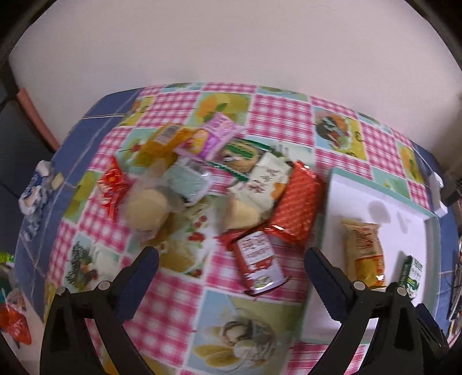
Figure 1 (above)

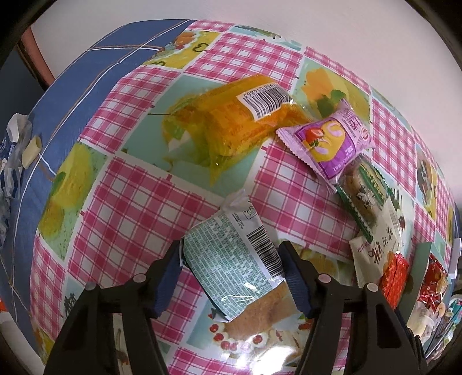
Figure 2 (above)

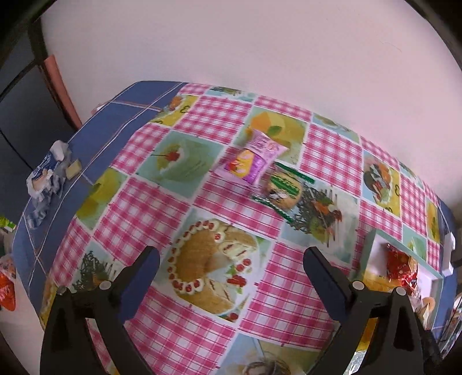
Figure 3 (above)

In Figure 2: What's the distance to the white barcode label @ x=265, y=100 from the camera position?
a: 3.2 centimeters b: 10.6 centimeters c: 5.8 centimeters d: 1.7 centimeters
b
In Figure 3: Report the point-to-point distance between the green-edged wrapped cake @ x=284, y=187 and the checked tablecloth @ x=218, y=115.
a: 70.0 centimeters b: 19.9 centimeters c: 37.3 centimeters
b
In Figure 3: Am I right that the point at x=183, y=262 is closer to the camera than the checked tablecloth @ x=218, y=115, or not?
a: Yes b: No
a
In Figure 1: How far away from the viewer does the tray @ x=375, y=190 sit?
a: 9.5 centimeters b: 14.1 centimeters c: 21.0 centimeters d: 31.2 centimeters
c
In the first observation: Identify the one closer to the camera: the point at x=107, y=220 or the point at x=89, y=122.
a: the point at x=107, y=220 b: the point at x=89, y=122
a
